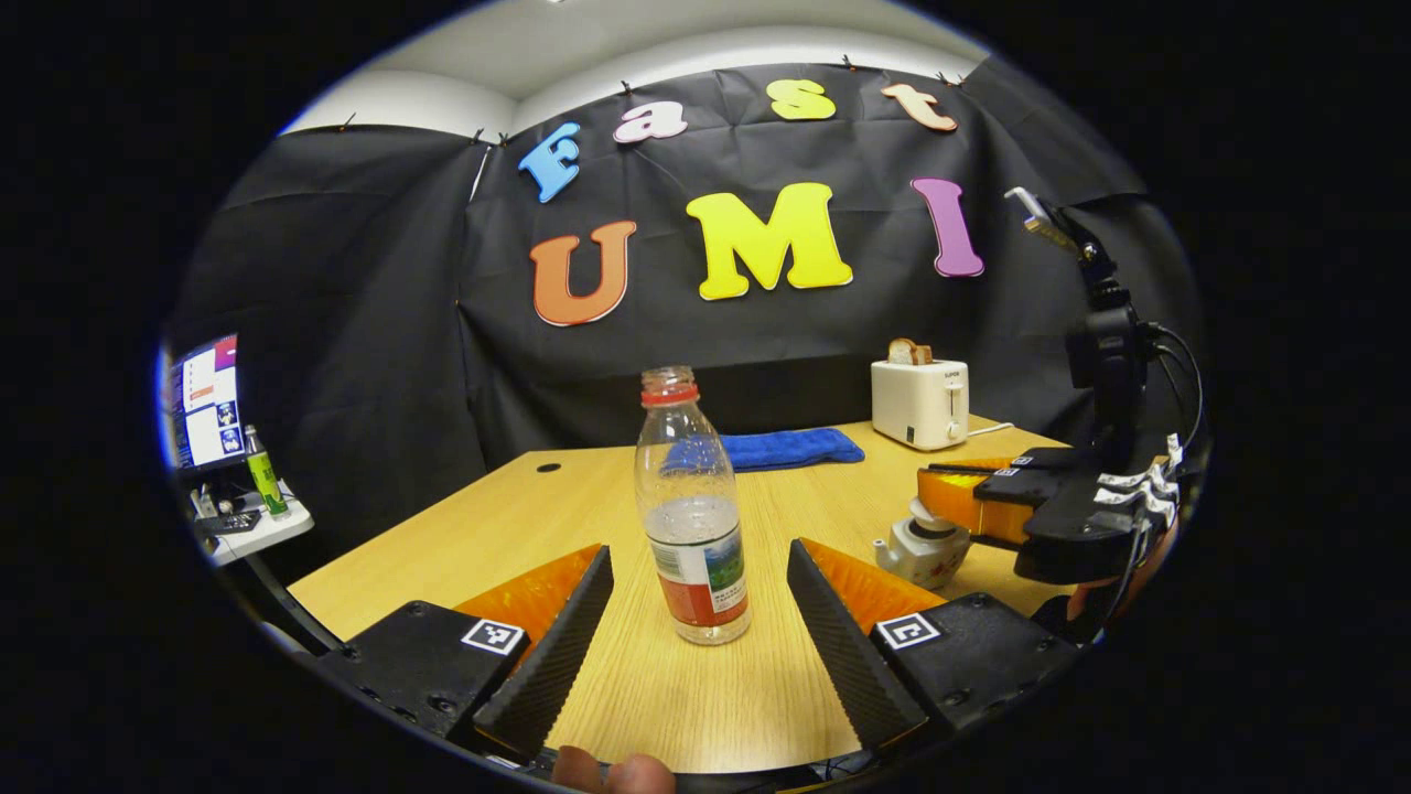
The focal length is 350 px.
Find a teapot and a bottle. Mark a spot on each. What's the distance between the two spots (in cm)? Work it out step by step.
Teapot: pixel (924, 549), depth ≈ 17.7 cm
Bottle: pixel (691, 510), depth ≈ 16.6 cm
Gap across the image ≈ 15.5 cm
Depth gap = 17.7 - 16.6 = 1.1 cm
Straight-line distance = sqrt(gap across the image^2 + depth gap^2) = sqrt(15.5^2 + 1.1^2) = 15.5 cm
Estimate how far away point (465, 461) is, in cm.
75.6
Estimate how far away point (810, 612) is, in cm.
10.4
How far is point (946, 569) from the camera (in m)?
0.177
